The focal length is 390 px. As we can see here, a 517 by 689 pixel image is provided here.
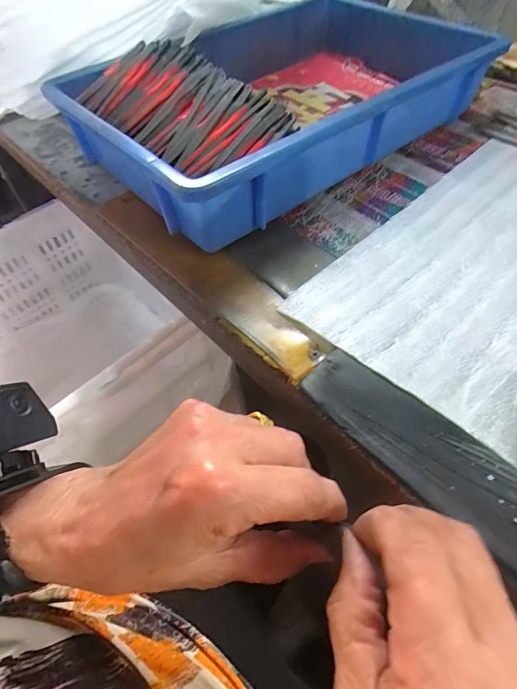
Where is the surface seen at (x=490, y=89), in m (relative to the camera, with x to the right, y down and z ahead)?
(0.305, -0.336, 0.509)

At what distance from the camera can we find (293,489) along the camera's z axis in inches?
5.96

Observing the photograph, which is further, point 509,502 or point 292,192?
point 292,192

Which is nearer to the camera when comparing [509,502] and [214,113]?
[509,502]

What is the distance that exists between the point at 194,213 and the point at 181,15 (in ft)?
0.97

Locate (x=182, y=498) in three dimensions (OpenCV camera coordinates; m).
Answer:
(-0.027, 0.055, 0.139)

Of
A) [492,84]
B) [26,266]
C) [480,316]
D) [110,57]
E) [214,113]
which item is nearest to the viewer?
[480,316]

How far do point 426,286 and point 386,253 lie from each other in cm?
4.6

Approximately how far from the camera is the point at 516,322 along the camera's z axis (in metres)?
0.29

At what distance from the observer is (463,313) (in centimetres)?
29.7

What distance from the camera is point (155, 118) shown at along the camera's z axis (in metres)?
0.35

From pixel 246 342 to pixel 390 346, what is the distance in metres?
0.10

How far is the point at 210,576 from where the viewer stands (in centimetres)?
15.6

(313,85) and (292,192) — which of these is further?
(313,85)

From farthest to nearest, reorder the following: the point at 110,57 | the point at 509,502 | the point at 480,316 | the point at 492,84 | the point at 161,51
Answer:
the point at 492,84
the point at 110,57
the point at 161,51
the point at 480,316
the point at 509,502

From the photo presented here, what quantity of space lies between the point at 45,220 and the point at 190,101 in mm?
378

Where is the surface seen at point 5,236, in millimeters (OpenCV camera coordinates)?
(-375, -160, 577)

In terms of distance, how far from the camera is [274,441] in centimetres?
17.0

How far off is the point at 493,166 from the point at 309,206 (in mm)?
200

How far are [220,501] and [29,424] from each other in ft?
0.33

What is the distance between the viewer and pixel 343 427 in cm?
24.4

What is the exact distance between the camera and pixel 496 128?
0.45 meters

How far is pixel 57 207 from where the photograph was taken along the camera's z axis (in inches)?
23.77
